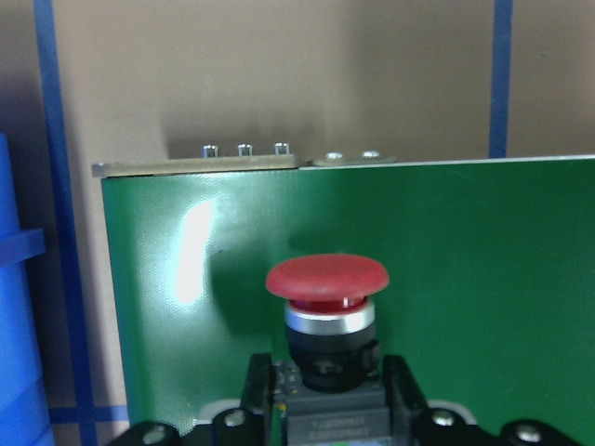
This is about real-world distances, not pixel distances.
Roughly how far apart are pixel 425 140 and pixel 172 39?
0.144 m

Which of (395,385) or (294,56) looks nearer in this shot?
(395,385)

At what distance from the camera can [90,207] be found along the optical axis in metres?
0.236

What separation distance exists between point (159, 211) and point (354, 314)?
0.085 m

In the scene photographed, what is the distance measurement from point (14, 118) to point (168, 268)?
0.136 meters

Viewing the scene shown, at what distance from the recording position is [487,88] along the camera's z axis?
0.232 metres

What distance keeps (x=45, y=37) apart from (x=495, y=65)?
23.7 centimetres

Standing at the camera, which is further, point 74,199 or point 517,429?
point 74,199

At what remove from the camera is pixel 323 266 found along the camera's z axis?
5.99 inches

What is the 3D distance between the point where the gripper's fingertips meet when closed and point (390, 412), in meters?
0.028

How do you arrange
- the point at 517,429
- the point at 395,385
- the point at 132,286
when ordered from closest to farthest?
the point at 517,429 < the point at 395,385 < the point at 132,286

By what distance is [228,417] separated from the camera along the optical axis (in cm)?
11.2

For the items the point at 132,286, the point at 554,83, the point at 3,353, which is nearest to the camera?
the point at 132,286

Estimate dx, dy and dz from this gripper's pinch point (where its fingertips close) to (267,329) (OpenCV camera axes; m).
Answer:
(-0.026, -0.014, 0.018)

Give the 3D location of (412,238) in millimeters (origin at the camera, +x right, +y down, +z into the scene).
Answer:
(45, 5, 175)

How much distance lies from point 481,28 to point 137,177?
0.625 feet

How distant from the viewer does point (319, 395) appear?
0.458ft

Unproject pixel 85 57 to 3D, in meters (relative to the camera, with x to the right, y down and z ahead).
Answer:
(-0.112, -0.088, 0.224)

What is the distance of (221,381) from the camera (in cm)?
18.0

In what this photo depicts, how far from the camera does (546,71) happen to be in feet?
0.760

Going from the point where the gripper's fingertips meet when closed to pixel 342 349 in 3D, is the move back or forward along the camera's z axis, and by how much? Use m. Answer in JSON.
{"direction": "back", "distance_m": 0.019}

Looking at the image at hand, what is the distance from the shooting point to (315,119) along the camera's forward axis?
23.2 centimetres

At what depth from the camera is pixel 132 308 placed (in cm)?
17.5

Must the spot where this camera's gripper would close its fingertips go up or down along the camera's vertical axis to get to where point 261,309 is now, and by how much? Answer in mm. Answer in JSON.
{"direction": "up", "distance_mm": 23}

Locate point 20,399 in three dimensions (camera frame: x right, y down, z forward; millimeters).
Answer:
(-145, 91, 223)

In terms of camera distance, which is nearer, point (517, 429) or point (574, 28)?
point (517, 429)

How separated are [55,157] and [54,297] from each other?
7.8 cm
